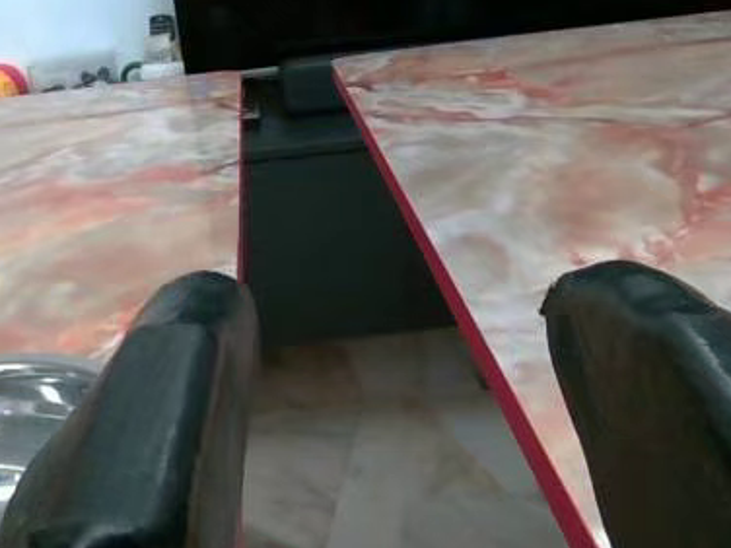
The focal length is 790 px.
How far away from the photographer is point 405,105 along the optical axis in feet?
2.344

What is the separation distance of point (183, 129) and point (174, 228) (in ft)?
0.824

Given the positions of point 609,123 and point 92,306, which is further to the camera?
point 609,123

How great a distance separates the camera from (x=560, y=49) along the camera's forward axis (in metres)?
0.878

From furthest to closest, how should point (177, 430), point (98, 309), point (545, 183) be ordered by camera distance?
point (545, 183) > point (98, 309) > point (177, 430)

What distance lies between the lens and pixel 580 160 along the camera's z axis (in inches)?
21.22

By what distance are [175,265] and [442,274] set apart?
152mm

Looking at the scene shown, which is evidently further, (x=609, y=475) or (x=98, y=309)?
(x=98, y=309)

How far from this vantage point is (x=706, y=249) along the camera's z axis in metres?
0.404

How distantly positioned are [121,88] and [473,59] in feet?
1.334

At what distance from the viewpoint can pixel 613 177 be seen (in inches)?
19.84

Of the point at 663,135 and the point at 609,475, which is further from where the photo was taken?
the point at 663,135

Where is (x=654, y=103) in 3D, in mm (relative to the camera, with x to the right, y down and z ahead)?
(230, -135, 650)

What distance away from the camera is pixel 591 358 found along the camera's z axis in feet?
0.300

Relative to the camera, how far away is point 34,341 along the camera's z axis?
14.62 inches

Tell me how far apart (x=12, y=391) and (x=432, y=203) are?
298mm

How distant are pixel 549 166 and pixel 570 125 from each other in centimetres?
9.5

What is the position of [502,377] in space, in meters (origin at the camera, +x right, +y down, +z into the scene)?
(0.054, 0.042, 0.314)

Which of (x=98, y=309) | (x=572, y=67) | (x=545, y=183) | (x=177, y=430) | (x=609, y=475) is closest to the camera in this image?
(x=177, y=430)

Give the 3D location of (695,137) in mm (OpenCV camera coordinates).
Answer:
(228, -94, 565)

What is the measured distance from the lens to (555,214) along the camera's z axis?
460mm

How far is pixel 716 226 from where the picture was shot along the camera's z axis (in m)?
0.427

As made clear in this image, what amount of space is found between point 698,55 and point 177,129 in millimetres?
513
